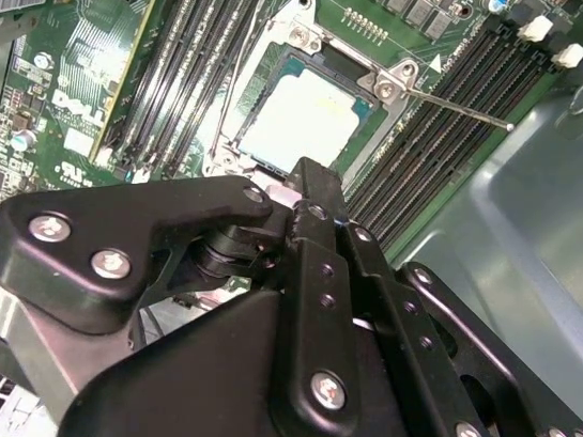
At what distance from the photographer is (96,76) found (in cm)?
20.0

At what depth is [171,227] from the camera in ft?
0.296

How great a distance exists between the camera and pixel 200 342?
2.77 inches

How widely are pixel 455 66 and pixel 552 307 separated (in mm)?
112

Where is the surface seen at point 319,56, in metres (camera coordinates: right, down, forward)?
(0.013, -0.074, 0.191)

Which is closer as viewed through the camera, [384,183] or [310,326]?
[310,326]

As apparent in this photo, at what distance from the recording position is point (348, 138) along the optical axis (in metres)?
0.207

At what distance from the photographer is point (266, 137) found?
0.682 ft

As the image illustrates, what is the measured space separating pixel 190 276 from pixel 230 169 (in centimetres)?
11.9

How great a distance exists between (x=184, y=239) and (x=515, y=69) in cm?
17.6

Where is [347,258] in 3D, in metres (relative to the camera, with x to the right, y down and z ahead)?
(0.016, 0.011, 0.123)

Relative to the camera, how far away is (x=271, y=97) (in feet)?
0.646

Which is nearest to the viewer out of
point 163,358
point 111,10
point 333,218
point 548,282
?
point 163,358

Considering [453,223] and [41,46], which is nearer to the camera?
[41,46]

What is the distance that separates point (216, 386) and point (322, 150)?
0.160 metres

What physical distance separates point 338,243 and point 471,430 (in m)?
0.069

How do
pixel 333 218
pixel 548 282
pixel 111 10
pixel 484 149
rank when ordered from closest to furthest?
pixel 333 218, pixel 548 282, pixel 111 10, pixel 484 149

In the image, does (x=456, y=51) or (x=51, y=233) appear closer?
(x=51, y=233)

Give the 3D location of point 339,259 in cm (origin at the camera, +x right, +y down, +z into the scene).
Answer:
(1.2, 1.0, 10.5)

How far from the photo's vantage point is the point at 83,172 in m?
0.229

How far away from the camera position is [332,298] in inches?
3.47

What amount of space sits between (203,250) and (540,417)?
0.084 metres

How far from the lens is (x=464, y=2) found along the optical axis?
181 millimetres
